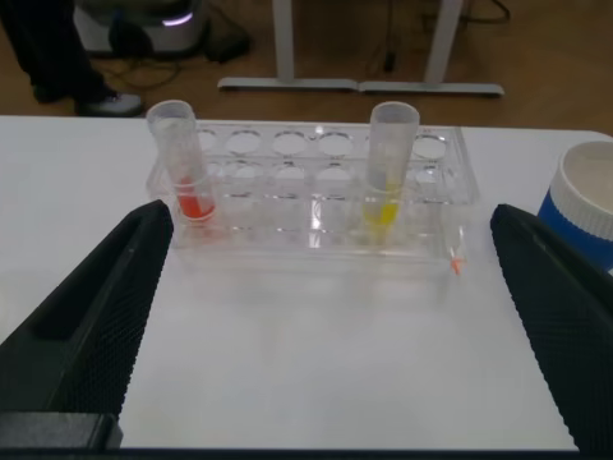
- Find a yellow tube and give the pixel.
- (387, 166)
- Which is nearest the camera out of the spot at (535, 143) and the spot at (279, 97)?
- the spot at (535, 143)
